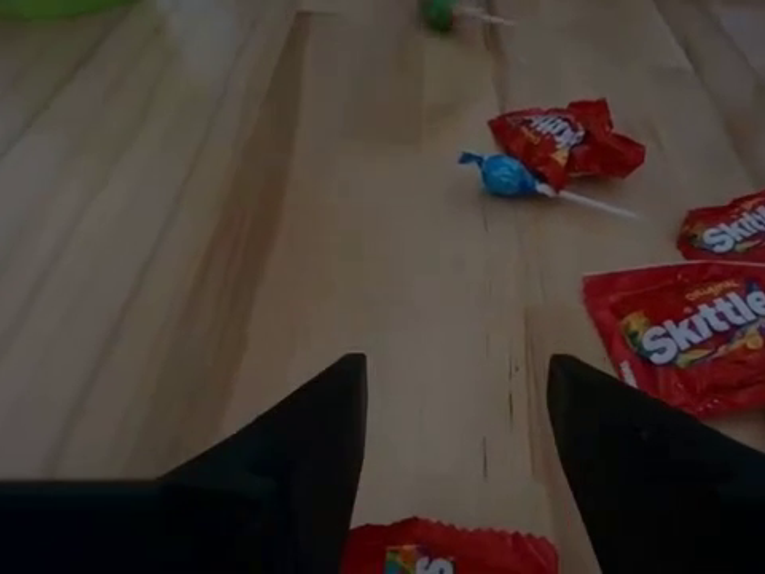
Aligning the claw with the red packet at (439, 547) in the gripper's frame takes 0.2 inches to the left and 2.6 inches down.
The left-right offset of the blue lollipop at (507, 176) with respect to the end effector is 1.3 inches to the right.
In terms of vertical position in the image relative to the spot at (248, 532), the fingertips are further up.
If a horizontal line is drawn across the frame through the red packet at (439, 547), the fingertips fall above it.
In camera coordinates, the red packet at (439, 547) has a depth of 5.9 inches.
